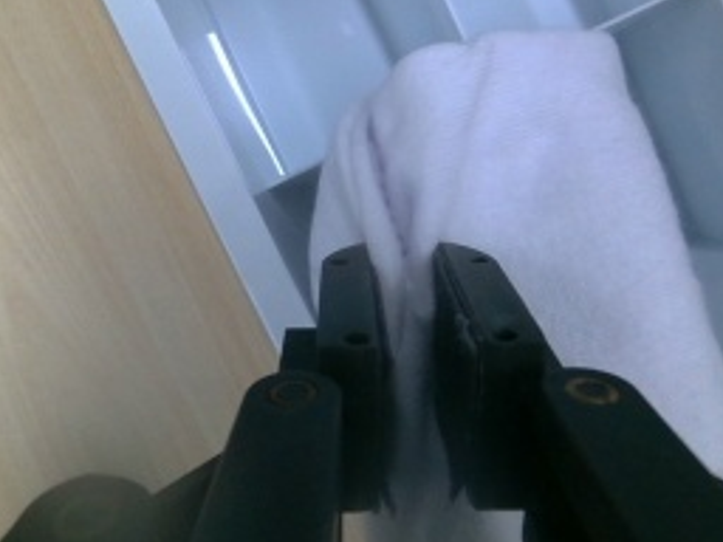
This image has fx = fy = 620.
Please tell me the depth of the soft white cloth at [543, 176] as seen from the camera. ~10.7 cm.
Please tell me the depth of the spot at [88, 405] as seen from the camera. ~21.0 cm.
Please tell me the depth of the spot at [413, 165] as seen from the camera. ~10.6 cm.
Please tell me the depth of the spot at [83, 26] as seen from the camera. ~19.3 cm.
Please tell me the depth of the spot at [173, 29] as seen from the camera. ~12.2 cm.
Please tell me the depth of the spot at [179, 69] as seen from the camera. ~11.8 cm.
